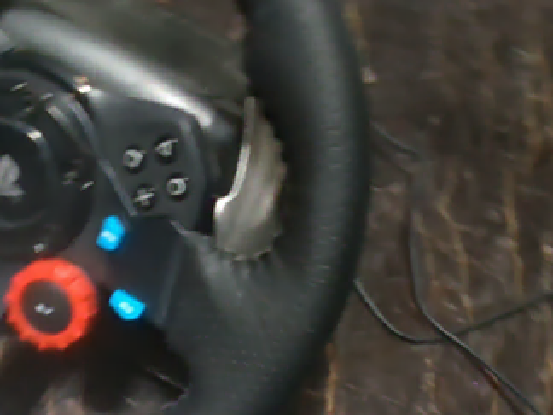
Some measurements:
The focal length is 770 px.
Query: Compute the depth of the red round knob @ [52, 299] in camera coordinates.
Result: about 30.0 centimeters
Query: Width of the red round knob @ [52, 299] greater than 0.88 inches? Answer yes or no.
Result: yes
